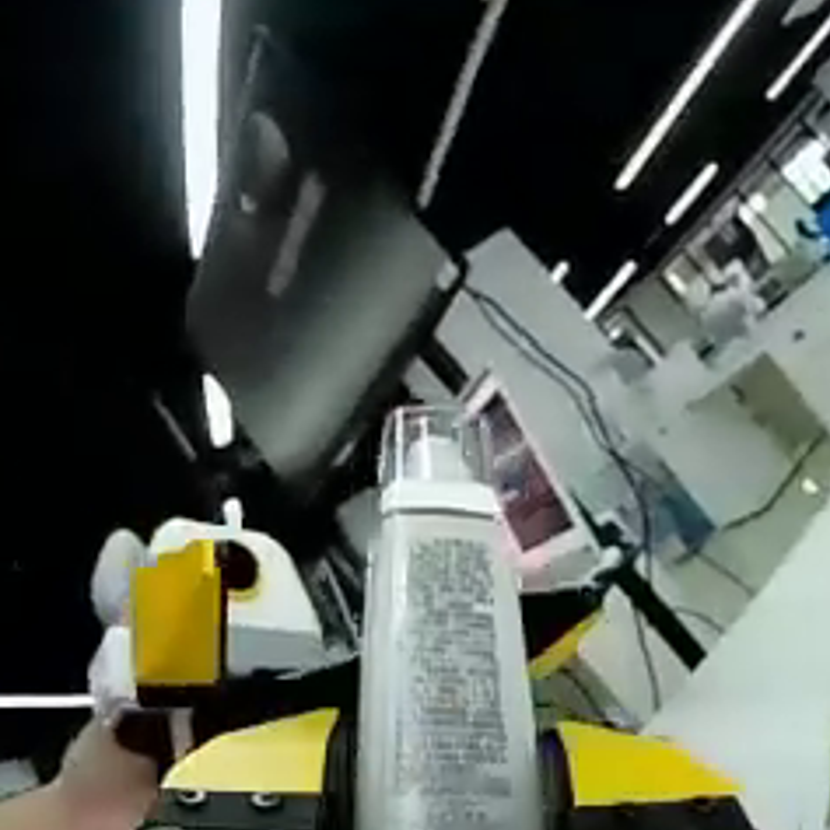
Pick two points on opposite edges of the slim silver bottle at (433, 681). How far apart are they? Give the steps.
Actual span: about 2.6 cm
Opposite edges: (358, 681), (527, 681)
Span in pixels = 527 - 358 = 169 px
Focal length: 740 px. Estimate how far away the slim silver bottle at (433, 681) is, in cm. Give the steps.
Depth = focal length * actual span / span in pixels = 740 * 2.6 / 169 = 11.4 cm
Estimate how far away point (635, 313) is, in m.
5.909
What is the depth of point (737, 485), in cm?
370.9
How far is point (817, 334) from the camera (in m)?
2.703
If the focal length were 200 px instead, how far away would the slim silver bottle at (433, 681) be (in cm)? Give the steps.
Depth = focal length * actual span / span in pixels = 200 * 2.6 / 169 = 3.1 cm
